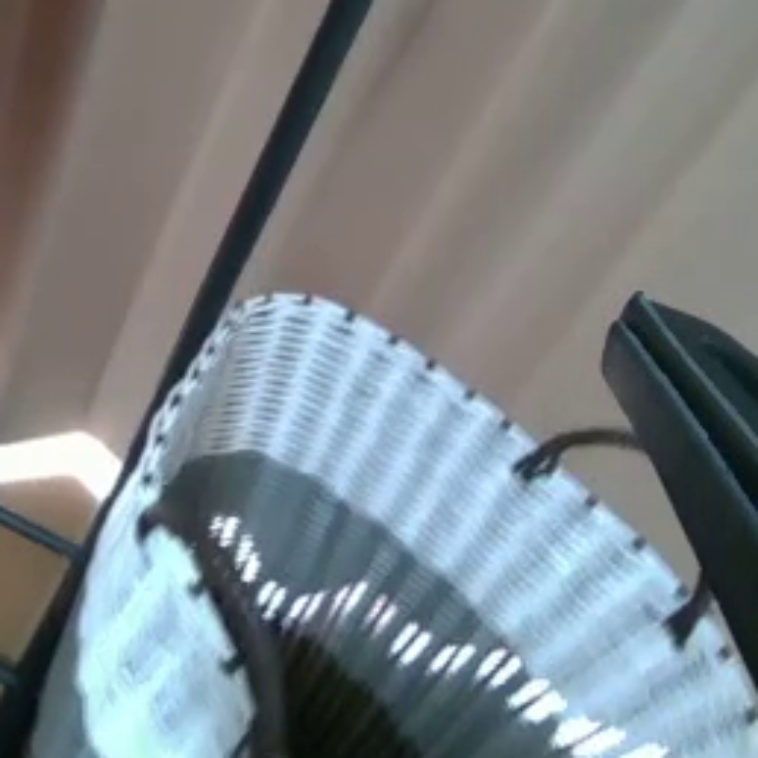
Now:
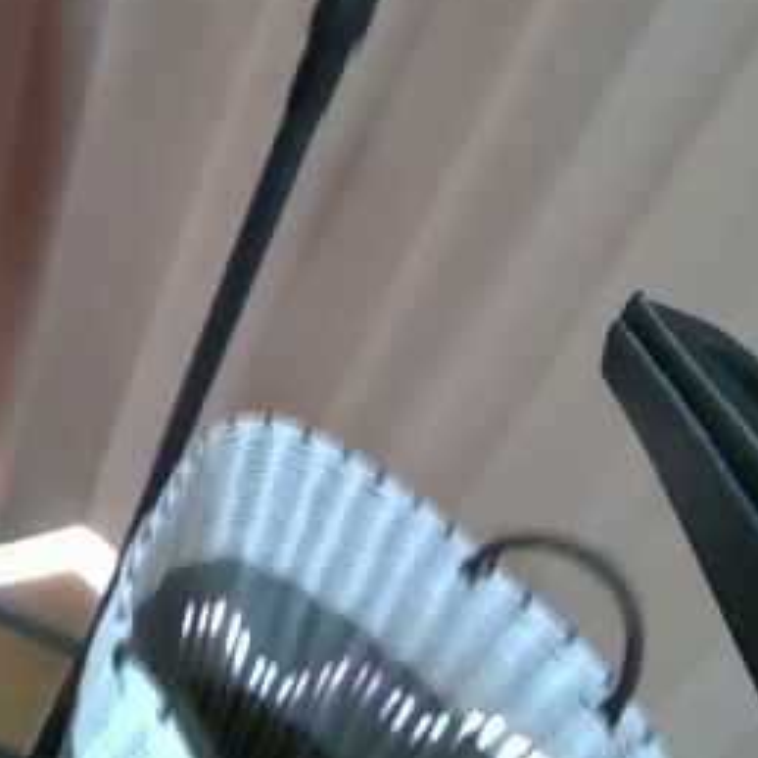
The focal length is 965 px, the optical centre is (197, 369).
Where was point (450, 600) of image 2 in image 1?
[500, 503]
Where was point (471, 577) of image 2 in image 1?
[526, 477]
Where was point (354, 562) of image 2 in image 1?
[389, 461]
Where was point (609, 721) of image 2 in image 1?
[678, 635]
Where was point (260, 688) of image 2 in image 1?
[272, 600]
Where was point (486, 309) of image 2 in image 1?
[545, 201]
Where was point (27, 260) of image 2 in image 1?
[44, 124]
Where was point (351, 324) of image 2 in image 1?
[395, 212]
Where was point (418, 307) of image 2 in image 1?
[471, 194]
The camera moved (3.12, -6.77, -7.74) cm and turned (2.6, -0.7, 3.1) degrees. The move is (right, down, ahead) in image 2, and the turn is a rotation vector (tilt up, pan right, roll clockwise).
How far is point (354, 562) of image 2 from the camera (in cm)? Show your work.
In image 1: (389, 461)
Lens distortion: small
Corrected for the turn = (389, 461) rotated by (-2.6, 0.7, -3.1) degrees = (408, 495)
Shift in y = 495 - 562 = -67 px
Pixels from centre = 495 - 369 = 126 px
Depth = (focal length * move down - pixels from centre * move ahead) / shift = (965 * (-6.77) - 126 * (-7.74)) / (-67) = (-6533.05 - (-975.24)) / (-67) = -5557.81 / (-67) = 83.0 cm
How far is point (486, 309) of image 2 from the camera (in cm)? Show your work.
In image 1: (545, 201)
Lens distortion: small
Corrected for the turn = (545, 201) rotated by (-2.6, 0.7, -3.1) degrees = (547, 226)
Shift in y = 226 - 309 = -83 px
Pixels from centre = 226 - 369 = -143 px
Depth = (focal length * move down - pixels from centre * move ahead) / shift = (965 * (-6.77) - (-143) * (-7.74)) / (-83) = (-6533.05 - 1106.82) / (-83) = -7639.87 / (-83) = 92.0 cm
